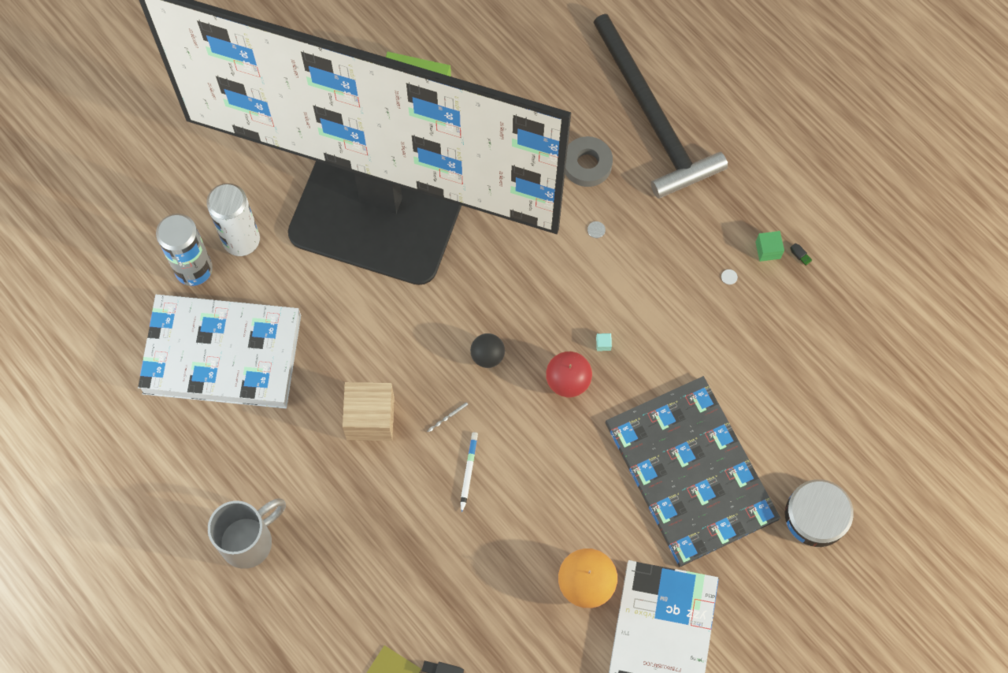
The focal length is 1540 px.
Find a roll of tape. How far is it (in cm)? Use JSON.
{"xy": [594, 150], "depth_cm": 219.8}
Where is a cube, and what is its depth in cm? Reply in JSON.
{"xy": [603, 342], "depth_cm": 209.9}
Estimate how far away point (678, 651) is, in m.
1.96
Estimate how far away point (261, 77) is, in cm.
188.5
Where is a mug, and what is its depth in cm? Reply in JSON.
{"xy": [243, 532], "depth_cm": 202.0}
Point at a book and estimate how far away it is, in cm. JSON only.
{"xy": [220, 351], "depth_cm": 207.9}
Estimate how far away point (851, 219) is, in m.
2.19
